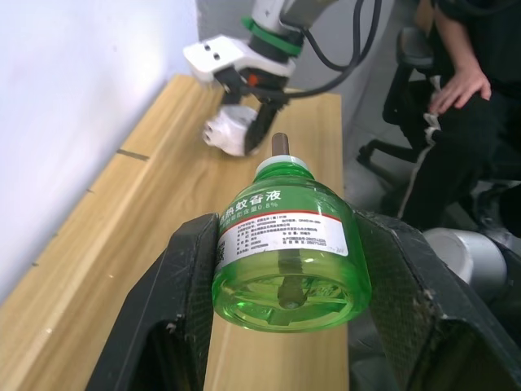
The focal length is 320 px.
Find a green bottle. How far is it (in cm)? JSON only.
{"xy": [291, 269], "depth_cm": 7.0}
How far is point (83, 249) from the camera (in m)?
0.35
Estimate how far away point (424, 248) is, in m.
0.07
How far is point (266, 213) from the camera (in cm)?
7.9
